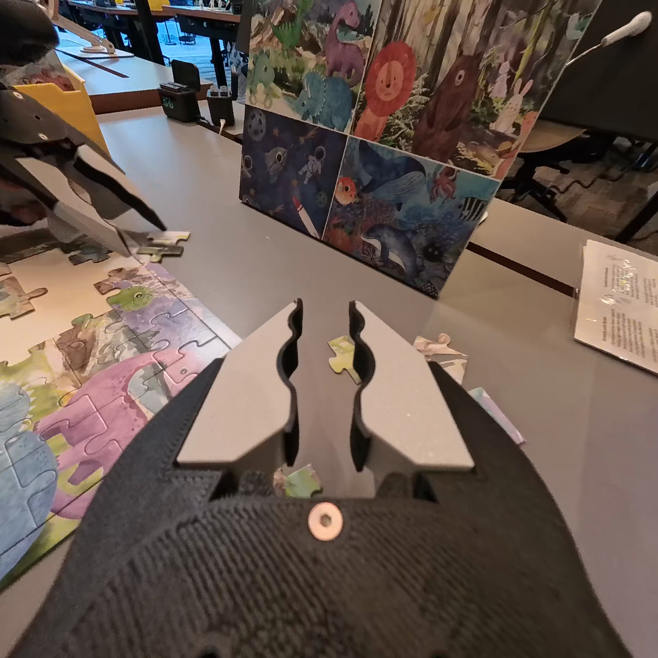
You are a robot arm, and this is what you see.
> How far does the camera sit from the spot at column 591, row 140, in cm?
Roughly 146.6 cm.
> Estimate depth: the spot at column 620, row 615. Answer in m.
Maybe 0.142 m.
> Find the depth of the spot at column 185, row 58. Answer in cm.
Somewhere near 408.6 cm.
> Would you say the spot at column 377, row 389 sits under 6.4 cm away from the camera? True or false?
False.
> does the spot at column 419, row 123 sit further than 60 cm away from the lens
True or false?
False.
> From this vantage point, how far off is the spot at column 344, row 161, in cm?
That's 29.2 cm.
